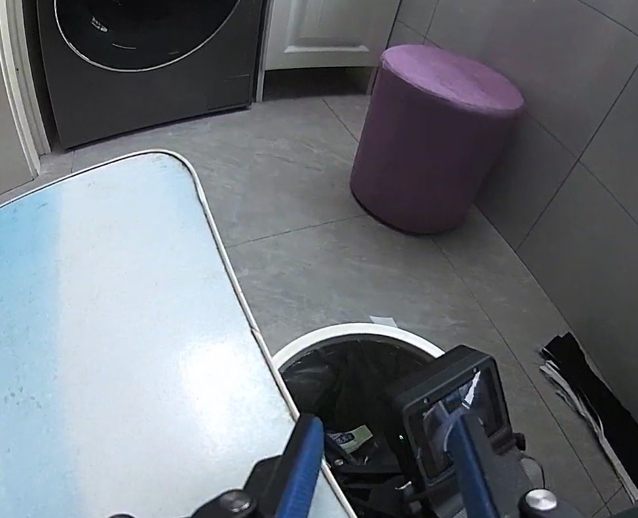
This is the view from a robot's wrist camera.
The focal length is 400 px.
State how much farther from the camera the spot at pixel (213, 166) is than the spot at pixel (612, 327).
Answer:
Approximately 30.9 centimeters
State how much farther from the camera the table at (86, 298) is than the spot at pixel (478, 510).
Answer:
Approximately 9.9 centimeters
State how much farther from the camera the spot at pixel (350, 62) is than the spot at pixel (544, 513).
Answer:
Approximately 114.8 centimeters
